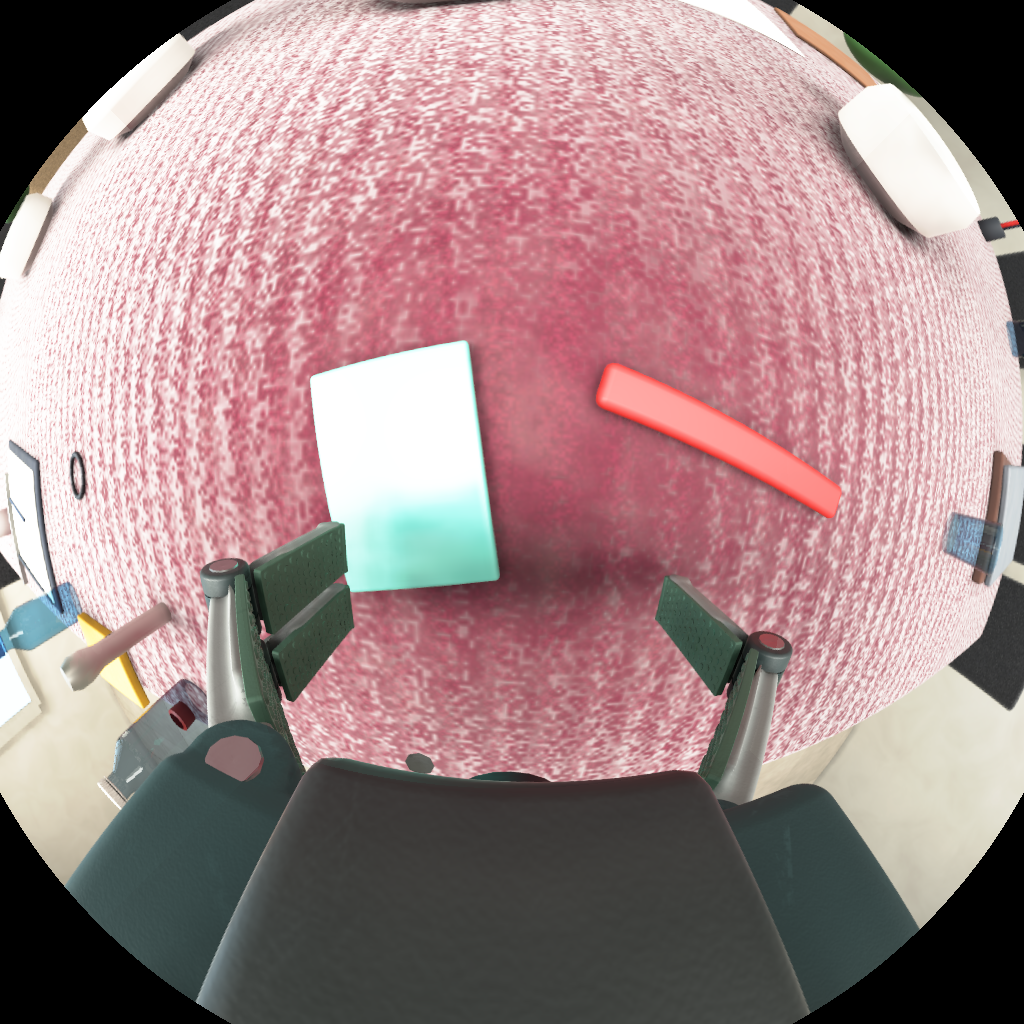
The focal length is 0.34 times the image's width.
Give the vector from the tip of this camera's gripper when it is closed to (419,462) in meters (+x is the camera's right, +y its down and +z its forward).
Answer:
(-0.048, -0.068, 0.019)

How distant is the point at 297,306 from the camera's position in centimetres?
17.4

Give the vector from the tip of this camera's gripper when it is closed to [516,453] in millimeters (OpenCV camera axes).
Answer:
(6, -73, 26)

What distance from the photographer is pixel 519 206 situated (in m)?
0.162

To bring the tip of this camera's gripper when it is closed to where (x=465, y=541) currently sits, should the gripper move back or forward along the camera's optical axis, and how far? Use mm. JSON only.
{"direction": "forward", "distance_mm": 28}

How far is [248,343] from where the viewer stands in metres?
0.178

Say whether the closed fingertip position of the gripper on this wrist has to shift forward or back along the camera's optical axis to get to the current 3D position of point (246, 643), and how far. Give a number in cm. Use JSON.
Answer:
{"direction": "back", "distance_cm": 11.1}

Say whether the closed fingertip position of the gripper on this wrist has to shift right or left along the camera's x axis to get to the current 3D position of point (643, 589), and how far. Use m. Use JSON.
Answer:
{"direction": "right", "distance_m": 0.090}

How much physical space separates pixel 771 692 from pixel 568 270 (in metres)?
0.227

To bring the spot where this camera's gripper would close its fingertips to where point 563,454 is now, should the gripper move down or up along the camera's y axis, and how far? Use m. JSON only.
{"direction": "up", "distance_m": 0.073}

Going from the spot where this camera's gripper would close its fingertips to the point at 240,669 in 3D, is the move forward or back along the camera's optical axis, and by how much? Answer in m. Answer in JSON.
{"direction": "back", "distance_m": 0.119}

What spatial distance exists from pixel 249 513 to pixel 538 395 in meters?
0.214

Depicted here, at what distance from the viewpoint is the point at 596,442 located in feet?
0.641

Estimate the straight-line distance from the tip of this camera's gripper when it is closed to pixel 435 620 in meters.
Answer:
0.074

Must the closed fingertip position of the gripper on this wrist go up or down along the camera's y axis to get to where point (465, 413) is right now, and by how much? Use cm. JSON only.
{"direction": "up", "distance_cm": 9.3}

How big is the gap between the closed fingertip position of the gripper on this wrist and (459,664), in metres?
0.093

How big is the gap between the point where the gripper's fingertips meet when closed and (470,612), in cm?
5.8

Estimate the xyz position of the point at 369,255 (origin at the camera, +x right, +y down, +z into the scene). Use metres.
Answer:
(-0.090, -0.162, 0.168)

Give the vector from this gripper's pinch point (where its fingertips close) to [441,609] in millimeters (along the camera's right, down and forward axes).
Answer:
(-42, 23, 47)

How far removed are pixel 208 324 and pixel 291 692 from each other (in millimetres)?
269
